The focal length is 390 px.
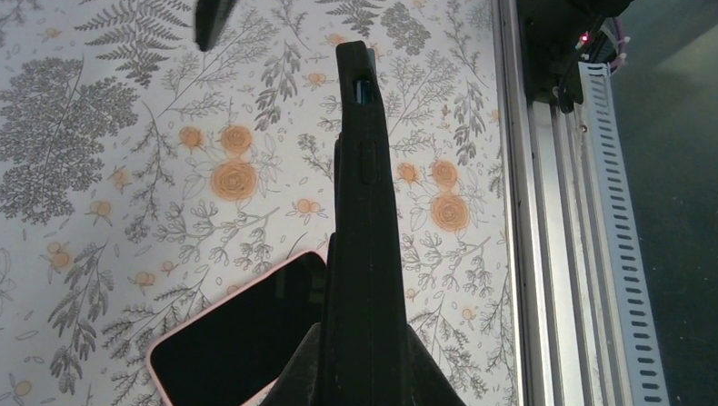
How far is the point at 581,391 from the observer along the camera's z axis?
0.348 meters

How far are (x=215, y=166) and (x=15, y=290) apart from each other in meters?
0.169

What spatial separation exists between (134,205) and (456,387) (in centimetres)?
30.6

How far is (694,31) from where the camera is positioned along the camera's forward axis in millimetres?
565

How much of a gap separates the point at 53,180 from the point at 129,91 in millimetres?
100

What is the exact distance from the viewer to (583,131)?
17.75 inches

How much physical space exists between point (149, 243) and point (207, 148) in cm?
9.6

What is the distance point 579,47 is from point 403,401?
0.512m

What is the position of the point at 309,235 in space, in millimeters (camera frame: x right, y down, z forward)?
(-43, 28, 343)

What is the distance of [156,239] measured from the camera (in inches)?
12.35

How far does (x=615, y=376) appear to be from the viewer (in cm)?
35.9

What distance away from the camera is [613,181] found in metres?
0.437

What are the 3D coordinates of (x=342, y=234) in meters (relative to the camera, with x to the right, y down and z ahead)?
(-0.003, 0.006, 0.075)

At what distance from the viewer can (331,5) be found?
43.6 cm

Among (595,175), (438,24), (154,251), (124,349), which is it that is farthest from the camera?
(438,24)

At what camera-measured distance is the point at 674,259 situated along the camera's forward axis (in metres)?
0.419

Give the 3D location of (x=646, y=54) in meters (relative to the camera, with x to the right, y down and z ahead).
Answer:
(0.384, -0.199, 0.525)

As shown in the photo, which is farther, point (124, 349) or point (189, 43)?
point (189, 43)

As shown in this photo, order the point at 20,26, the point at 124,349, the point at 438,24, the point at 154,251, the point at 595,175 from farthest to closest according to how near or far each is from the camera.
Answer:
the point at 438,24, the point at 595,175, the point at 20,26, the point at 154,251, the point at 124,349

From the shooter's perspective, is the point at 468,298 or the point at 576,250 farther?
the point at 576,250

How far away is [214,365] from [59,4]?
1.183 feet

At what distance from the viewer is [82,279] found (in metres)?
0.292
